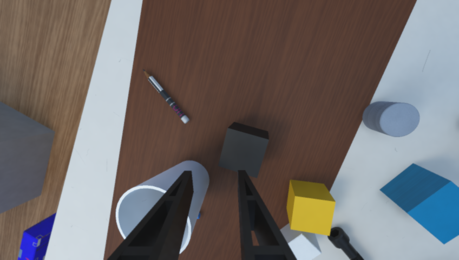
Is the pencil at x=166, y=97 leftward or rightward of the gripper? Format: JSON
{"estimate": "left"}

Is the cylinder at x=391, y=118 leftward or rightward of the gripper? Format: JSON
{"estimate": "right"}

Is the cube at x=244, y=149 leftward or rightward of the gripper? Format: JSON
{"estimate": "right"}

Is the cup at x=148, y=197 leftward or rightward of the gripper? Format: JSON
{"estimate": "left"}

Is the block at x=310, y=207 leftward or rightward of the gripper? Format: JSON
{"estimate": "right"}

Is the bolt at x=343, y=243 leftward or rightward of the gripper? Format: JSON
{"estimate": "right"}

